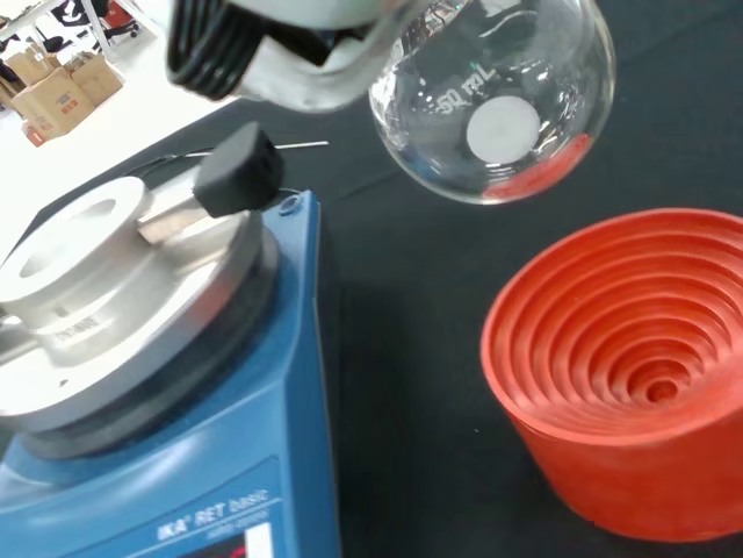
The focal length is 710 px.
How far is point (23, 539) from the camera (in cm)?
25.8
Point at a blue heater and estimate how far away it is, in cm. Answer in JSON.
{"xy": [163, 394], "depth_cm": 27.1}
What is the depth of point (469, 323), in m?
0.325
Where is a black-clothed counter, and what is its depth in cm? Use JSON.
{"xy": [394, 349], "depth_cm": 33.8}
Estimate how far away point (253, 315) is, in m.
0.289
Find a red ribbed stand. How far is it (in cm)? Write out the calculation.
Position in the image: (633, 373)
Edges: (611, 220), (611, 531)
Apparent size = 531 − 220 = 311 px
Actual size ≈ 10.3 cm
Distance from the camera = focal length × actual size ÷ apparent size = 710 × 10.3 ÷ 311 = 23.5 cm
